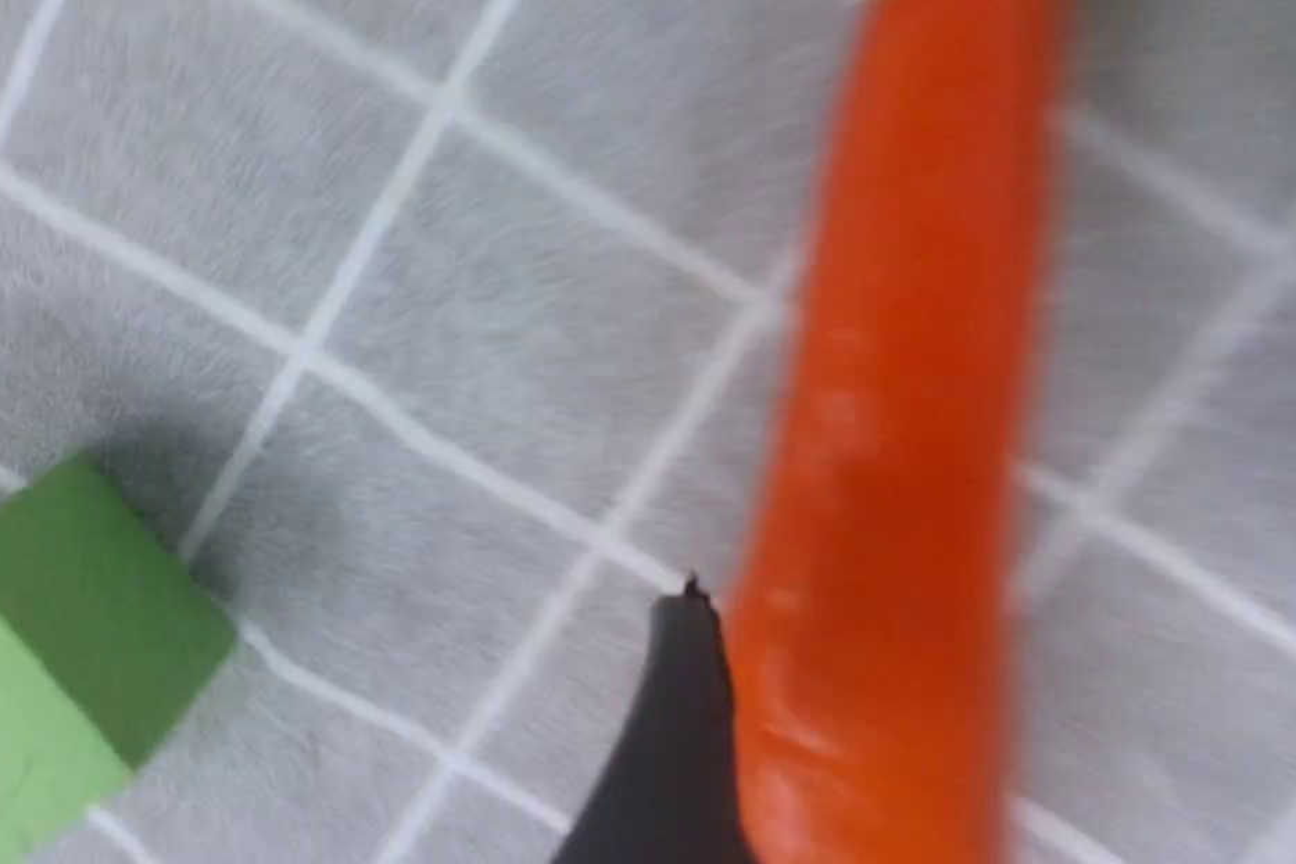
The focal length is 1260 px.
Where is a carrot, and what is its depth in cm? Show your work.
Pixel: (905, 420)
Opposite edges: (791, 355), (1030, 372)
Apparent size = √((1030 - 791)² + (372 - 355)²) = 240 px
Real size ≈ 2.9 cm
Distance from the camera = focal length · real size / apparent size = 1260 · 2.9 / 240 = 15.2 cm
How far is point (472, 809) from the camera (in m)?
0.192
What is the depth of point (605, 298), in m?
0.175
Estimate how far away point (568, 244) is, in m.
0.174
